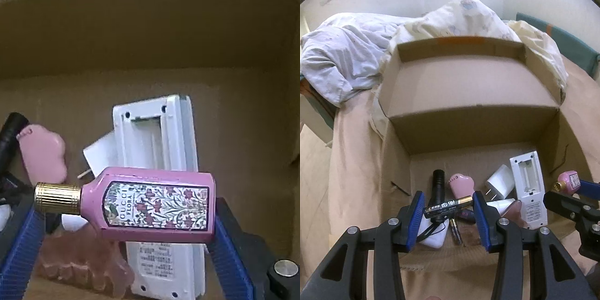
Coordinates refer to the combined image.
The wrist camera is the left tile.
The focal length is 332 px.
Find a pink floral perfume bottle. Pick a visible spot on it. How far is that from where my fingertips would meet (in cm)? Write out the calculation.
Where the fingertips would meet: at (129, 211), depth ≈ 12.9 cm
Pink floral perfume bottle: at (156, 205), depth ≈ 10.6 cm
Ahead = object depth − fingertip depth = 10.6 − 12.9 = -2.3 cm
Right of the fingertips ≈ 0.9 cm
Down from the fingertips ≈ -0.9 cm
Straight-line distance = √(ahead² + right² + down²) = √((-2.3)² + 0.9² + (-0.9)²) = 2.6 cm
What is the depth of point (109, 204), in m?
0.11
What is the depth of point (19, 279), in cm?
8.4
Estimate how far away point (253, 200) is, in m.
0.21
